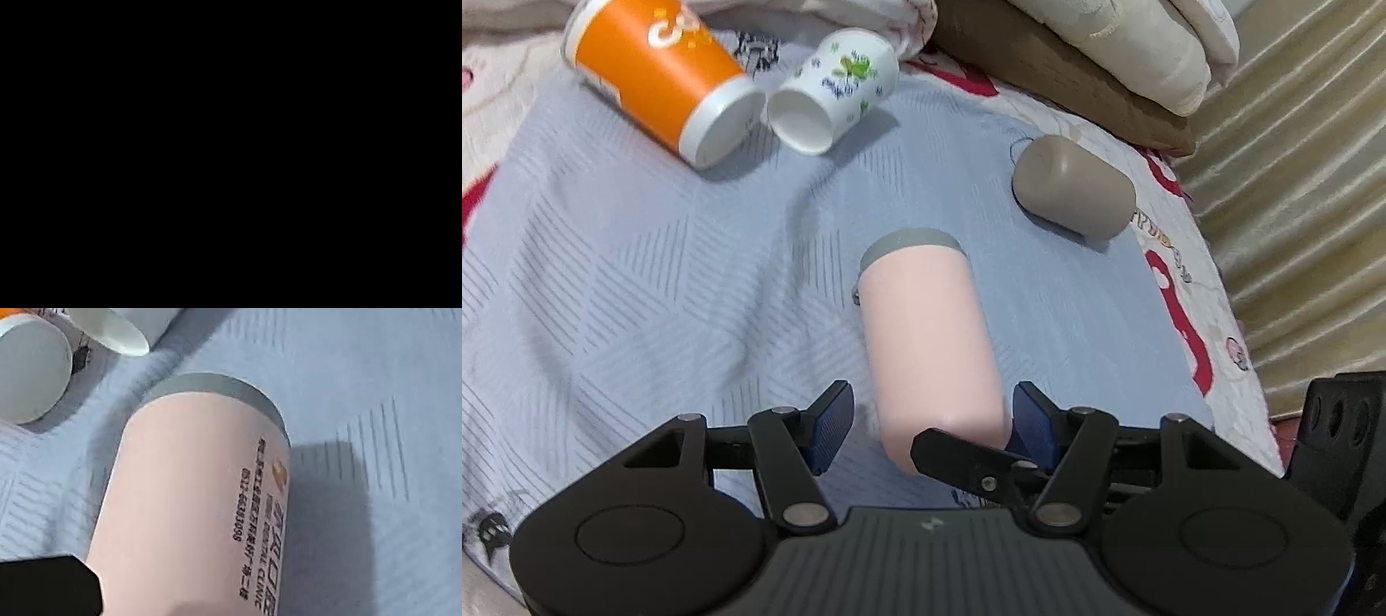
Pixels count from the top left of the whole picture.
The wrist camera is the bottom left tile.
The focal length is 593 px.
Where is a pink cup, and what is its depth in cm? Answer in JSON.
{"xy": [192, 549], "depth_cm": 13.9}
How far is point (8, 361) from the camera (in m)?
0.289
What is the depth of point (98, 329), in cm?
30.6
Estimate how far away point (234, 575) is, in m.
0.139
